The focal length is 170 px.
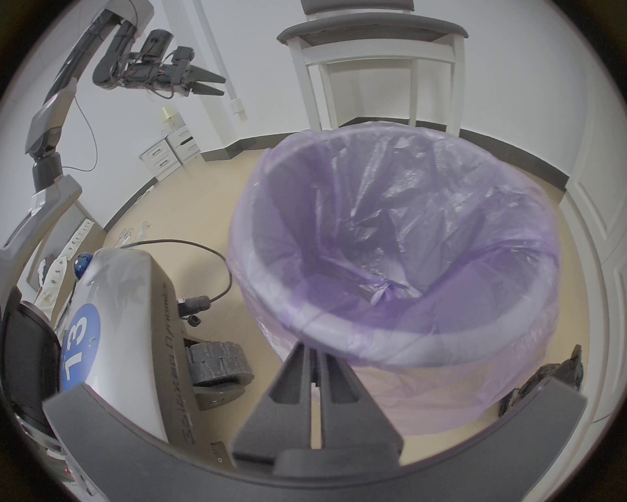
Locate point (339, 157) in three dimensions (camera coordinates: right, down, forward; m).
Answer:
(0.029, -0.104, 0.171)

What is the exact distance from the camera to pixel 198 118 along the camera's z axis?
89.2 centimetres

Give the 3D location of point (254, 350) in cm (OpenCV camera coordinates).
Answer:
(-10.8, 18.1, 27.2)

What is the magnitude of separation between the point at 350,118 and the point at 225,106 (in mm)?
831

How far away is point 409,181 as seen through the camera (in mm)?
164

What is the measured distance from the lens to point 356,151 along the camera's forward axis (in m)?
0.168

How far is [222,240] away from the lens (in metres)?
0.494

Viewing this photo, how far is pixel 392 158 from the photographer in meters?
0.160

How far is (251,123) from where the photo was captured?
0.876 m

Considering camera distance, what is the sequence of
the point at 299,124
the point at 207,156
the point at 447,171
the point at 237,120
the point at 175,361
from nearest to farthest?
the point at 175,361 < the point at 447,171 < the point at 299,124 < the point at 237,120 < the point at 207,156

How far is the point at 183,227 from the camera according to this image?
2.073ft

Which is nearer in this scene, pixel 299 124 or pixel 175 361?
pixel 175 361

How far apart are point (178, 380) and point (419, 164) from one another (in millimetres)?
309

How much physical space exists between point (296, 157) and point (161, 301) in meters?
0.209

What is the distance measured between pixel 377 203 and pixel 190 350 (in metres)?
0.297

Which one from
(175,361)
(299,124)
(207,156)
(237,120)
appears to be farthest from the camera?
(207,156)

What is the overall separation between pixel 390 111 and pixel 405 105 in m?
0.081

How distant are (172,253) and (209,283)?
0.307 meters

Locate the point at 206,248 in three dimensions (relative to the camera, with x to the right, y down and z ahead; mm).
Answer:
(-339, -9, 485)

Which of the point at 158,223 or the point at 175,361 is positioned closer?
the point at 175,361

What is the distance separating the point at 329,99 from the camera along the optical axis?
1.754ft

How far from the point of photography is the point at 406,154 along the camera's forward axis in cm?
15.1

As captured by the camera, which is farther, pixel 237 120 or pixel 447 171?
pixel 237 120
